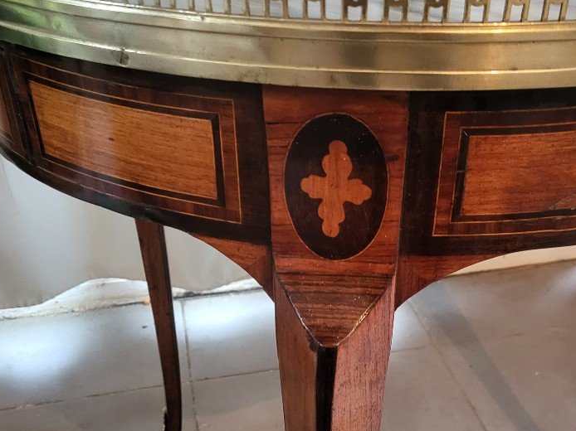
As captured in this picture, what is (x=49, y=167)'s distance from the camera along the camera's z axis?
523mm

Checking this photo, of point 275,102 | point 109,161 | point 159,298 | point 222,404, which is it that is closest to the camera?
point 275,102

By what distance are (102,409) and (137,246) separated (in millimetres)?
302

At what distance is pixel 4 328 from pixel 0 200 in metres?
0.25

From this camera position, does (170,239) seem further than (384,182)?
Yes

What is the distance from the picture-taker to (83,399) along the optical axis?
3.88 ft

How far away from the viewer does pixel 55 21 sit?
416mm

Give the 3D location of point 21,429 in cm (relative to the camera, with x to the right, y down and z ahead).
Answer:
(-40, 32, 112)

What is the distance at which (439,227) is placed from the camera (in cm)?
43

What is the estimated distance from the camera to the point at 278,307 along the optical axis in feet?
1.52

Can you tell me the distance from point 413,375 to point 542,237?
81cm

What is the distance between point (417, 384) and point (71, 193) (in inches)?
31.9

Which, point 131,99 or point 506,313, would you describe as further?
point 506,313

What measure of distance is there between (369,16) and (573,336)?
106 centimetres

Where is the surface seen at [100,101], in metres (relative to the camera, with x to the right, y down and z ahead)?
(-0.11, -0.07, 0.45)

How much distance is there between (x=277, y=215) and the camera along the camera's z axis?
0.43m

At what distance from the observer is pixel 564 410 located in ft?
3.65

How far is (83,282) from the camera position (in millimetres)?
1365

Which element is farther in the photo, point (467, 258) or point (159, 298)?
point (159, 298)

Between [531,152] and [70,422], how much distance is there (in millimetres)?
934

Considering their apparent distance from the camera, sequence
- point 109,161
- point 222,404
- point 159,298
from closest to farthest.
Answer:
1. point 109,161
2. point 159,298
3. point 222,404

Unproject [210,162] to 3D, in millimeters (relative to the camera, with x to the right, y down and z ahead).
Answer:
(-45, -31, 439)

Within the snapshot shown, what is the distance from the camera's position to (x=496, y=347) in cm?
127
